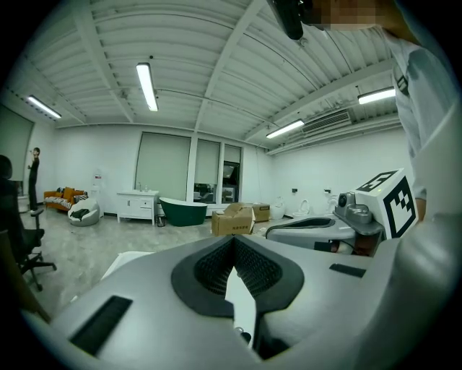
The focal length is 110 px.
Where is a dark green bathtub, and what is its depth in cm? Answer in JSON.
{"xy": [183, 211], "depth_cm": 254.1}
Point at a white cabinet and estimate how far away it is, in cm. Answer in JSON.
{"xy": [137, 206], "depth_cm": 218.3}
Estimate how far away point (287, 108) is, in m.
2.11
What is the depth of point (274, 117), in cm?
250.7
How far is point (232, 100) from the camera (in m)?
2.10
